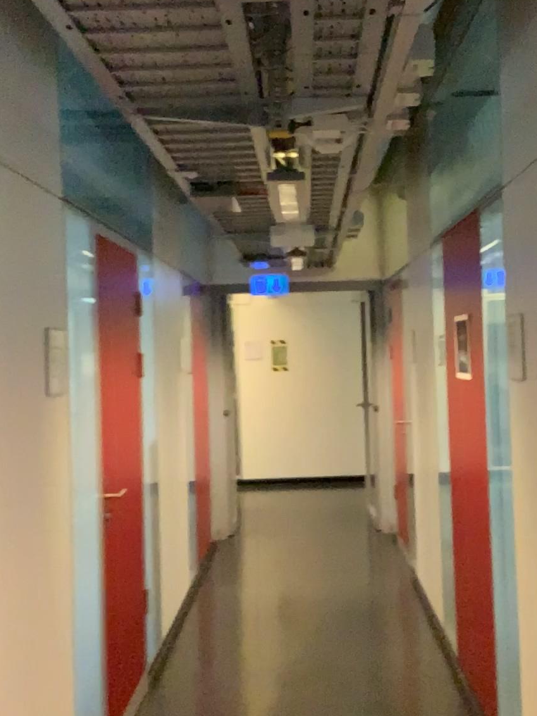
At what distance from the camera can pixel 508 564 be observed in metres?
3.53

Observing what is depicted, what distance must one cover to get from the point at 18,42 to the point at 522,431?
1.93 metres

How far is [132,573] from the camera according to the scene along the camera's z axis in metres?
4.72

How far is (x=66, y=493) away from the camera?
11.4ft

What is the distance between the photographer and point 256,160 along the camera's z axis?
3768 mm

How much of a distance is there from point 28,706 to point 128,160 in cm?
205

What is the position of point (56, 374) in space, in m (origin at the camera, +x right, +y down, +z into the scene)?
(-0.69, 0.05, 3.40)

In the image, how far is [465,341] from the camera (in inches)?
167

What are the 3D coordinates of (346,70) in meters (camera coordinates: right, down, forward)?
(0.20, -0.73, 2.57)

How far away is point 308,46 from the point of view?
2414 mm

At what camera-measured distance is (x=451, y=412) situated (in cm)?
462

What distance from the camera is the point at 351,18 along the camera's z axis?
220 cm

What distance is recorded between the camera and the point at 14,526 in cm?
287

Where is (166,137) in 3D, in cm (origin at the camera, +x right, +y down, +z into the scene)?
(-34, -74, 341)
